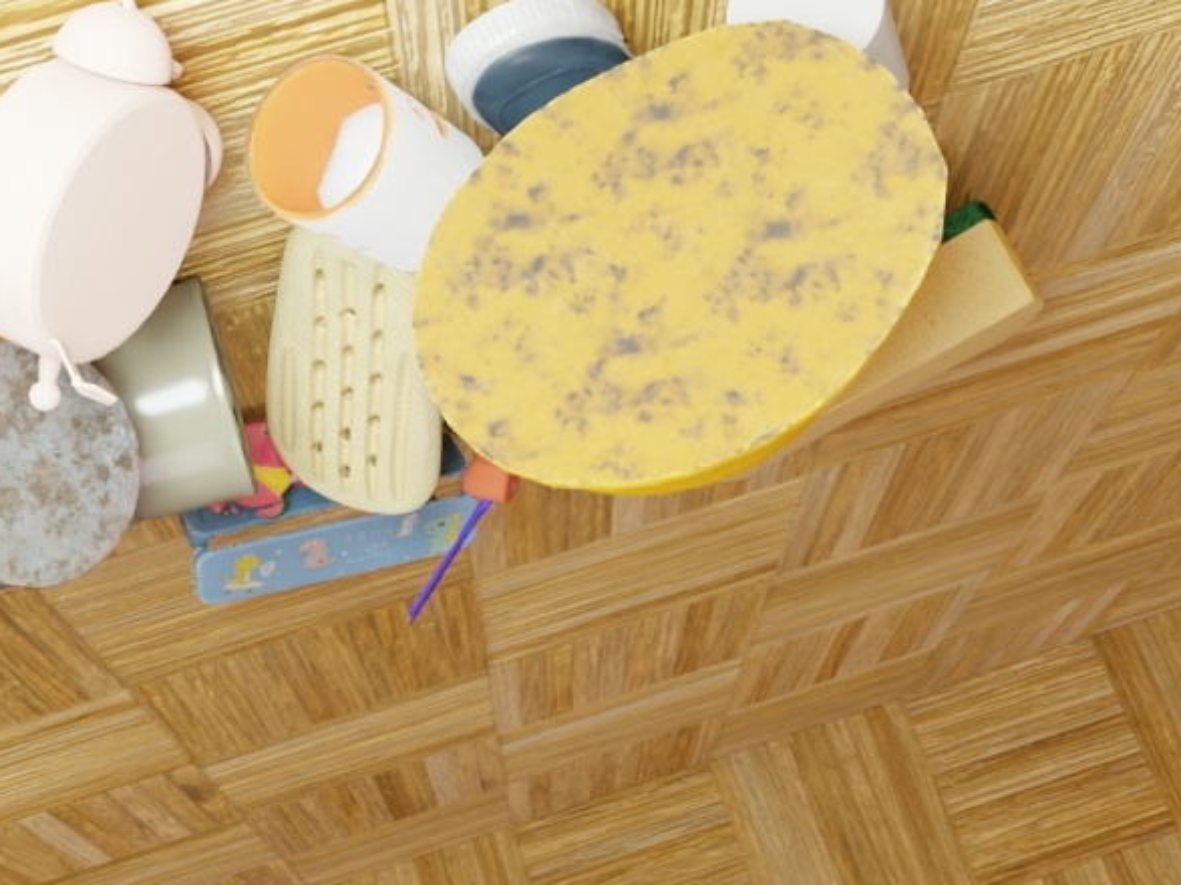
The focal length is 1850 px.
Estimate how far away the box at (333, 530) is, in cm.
132.6
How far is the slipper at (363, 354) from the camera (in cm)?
110.7
